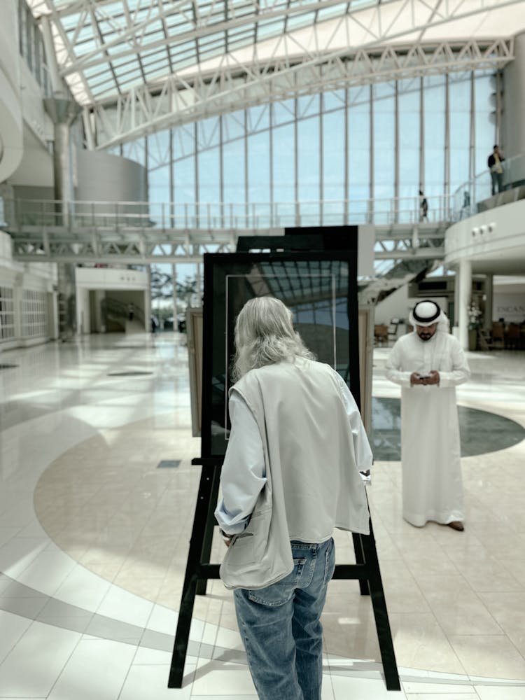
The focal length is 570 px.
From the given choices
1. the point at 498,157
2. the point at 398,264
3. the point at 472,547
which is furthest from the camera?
the point at 398,264

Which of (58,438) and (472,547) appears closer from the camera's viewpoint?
(472,547)

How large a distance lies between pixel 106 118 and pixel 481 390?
25.5 meters

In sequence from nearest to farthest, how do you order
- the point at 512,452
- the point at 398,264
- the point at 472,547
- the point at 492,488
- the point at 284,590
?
the point at 284,590 → the point at 472,547 → the point at 492,488 → the point at 512,452 → the point at 398,264

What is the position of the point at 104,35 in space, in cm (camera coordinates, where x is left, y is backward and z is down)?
(702, -2533, -1400)

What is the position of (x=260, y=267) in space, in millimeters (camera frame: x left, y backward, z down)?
(8, -2645, -385)

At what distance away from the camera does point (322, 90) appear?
1139 inches

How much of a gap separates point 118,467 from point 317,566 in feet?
16.1

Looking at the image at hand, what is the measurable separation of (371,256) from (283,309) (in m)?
2.26

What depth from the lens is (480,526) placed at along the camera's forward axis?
4.64 meters

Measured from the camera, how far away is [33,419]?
364 inches

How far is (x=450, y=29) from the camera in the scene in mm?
30031

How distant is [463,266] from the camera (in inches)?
840

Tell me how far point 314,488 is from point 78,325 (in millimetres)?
35256

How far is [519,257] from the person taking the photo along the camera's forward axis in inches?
771

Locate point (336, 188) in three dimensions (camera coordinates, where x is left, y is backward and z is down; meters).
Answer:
(-4.58, -35.31, -10.01)

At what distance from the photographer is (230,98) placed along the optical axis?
1215 inches

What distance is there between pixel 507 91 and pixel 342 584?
3565 cm

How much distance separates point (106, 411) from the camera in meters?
10.0

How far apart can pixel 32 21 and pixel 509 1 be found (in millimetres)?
17938

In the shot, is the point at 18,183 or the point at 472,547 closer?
the point at 472,547

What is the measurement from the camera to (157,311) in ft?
132

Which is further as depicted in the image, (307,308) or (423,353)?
(423,353)
